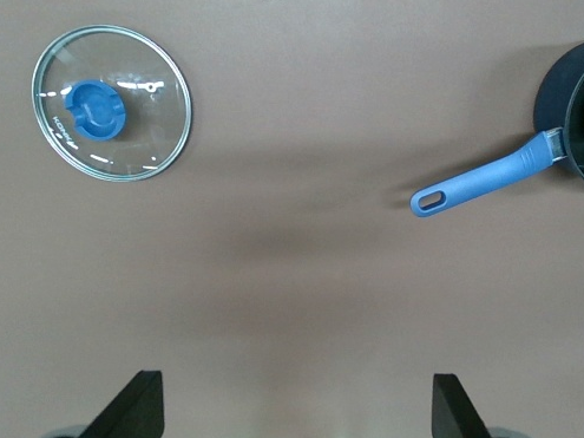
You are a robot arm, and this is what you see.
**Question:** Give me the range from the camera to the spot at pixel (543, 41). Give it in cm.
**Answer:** The depth is 48.2 cm.

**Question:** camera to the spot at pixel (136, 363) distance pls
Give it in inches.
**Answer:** Around 25.5 in.

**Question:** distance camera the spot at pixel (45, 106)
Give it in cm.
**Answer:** I'd say 52.5 cm.

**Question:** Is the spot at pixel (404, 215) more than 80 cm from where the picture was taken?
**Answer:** No.

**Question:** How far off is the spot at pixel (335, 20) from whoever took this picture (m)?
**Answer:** Looks like 0.485 m.

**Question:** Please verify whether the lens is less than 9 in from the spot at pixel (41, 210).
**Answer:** No.

